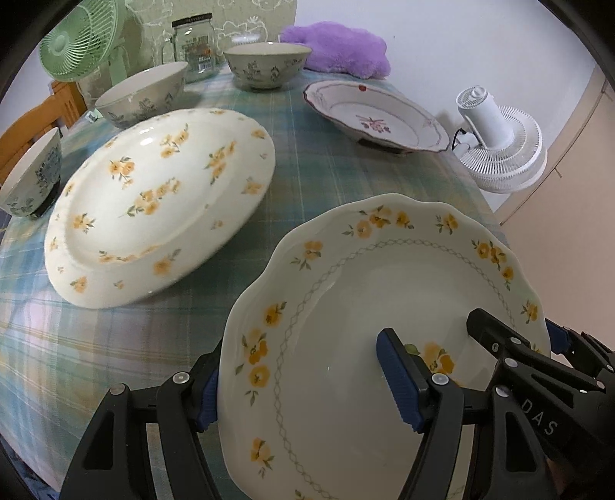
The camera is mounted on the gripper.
1. Can you see whether the red-trimmed white plate at (377, 115) or the round yellow-flowered plate at (162, 200) is farther from the camera?
red-trimmed white plate
2. Work out which of the surface at (326, 199) and the surface at (328, 298) is closer to the camera.
surface at (328, 298)
3. How far is the surface at (349, 288) away from the round yellow-flowered plate at (162, 200)? [mm] Number only.
152
4. How far is the surface at (269, 96) from me, looking through this camera? [mm] Number only.
260
5. Quick one: the surface at (160, 108) nearer the lens than the surface at (418, 364)? (Y/N)
N
